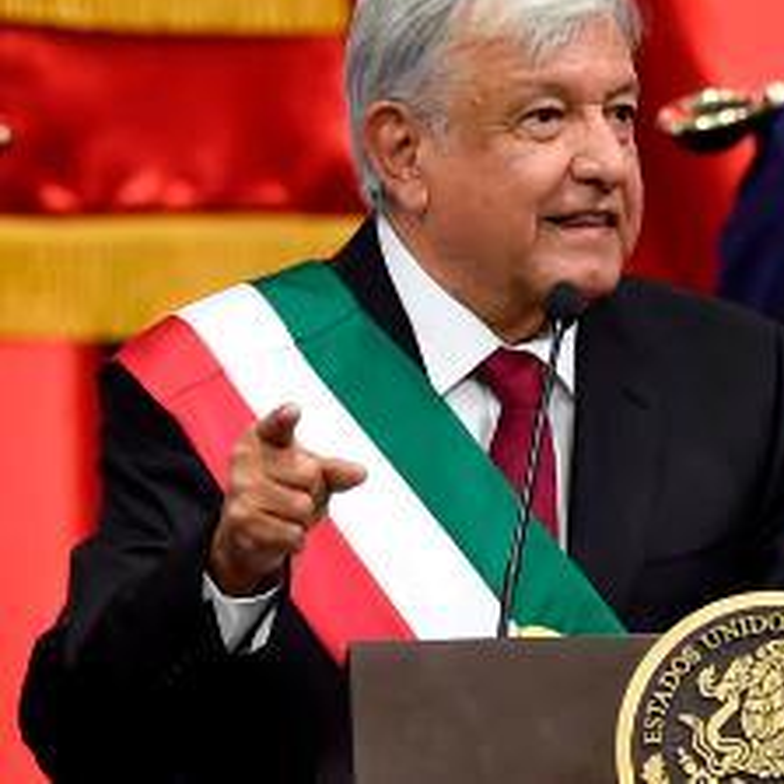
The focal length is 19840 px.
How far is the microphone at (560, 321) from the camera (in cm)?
1292.1
